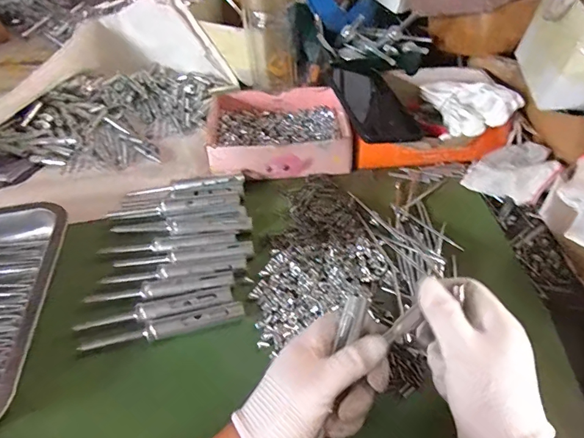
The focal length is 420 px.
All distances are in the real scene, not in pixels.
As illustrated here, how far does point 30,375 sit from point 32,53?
0.713 m

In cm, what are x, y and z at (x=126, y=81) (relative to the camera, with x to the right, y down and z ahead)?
(-25.9, -21.6, 68.0)

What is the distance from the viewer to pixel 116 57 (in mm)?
708

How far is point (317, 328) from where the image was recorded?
0.324 m

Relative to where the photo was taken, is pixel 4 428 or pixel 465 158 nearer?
pixel 4 428

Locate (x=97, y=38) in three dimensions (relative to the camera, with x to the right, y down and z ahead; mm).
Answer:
(-297, -277, 667)

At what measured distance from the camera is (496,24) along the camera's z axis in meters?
0.499

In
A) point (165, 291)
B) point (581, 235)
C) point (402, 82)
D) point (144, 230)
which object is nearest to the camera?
point (581, 235)

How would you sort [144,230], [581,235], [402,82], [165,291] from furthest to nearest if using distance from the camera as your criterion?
[402,82], [144,230], [165,291], [581,235]

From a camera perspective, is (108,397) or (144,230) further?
(144,230)

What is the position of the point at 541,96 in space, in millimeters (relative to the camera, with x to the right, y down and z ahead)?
(255, -126, 418)

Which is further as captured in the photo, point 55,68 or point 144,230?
point 55,68

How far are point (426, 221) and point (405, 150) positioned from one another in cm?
9.9

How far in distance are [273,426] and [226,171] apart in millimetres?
317

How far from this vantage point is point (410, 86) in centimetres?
60.0

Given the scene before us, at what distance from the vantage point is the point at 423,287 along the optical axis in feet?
0.956

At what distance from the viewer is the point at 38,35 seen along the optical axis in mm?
874

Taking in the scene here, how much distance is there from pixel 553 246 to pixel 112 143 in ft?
1.871

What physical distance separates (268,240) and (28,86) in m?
0.410

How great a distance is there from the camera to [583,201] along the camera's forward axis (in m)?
0.360

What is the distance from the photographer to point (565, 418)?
1.050 feet

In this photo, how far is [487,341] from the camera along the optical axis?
0.261 meters

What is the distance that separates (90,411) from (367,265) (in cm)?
27.8
